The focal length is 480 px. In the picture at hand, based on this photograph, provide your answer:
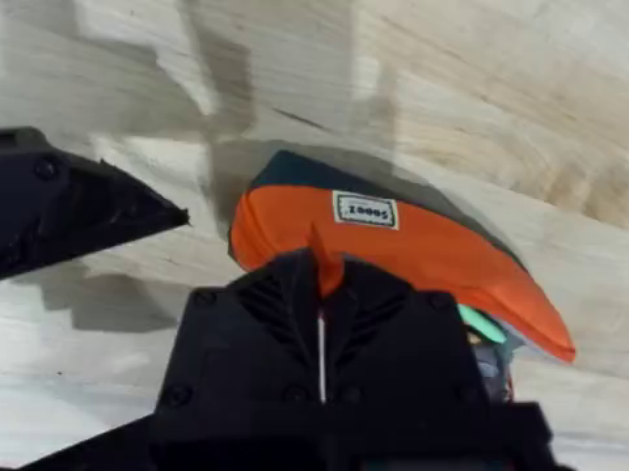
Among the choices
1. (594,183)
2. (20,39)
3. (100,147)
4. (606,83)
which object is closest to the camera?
(20,39)

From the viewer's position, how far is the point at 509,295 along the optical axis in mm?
276

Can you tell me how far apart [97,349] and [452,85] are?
0.287 m

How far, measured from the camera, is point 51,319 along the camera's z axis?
12.25 inches

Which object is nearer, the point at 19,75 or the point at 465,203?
the point at 19,75

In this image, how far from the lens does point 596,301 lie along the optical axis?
392mm

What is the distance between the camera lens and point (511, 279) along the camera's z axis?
280mm

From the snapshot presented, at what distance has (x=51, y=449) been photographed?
0.370m

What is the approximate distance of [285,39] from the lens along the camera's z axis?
0.815 feet

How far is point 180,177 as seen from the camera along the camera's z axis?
276 millimetres

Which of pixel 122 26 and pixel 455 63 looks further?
pixel 455 63

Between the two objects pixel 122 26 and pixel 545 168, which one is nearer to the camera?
pixel 122 26

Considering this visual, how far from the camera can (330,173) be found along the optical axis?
0.278 meters

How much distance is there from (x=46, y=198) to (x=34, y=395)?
267 mm

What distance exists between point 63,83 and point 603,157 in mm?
331

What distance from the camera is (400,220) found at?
269 millimetres

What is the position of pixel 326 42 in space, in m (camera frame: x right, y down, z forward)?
(0.007, -0.103, 0.252)

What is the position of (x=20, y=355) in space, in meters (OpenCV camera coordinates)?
(-0.195, 0.080, 0.321)

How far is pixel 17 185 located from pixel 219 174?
0.152 meters

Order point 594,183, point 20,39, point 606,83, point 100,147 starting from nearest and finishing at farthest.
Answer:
point 20,39
point 100,147
point 606,83
point 594,183

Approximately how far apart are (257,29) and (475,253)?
17.2 centimetres

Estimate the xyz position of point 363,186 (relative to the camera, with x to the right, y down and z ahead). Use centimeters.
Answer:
(3.0, -3.0, 28.9)
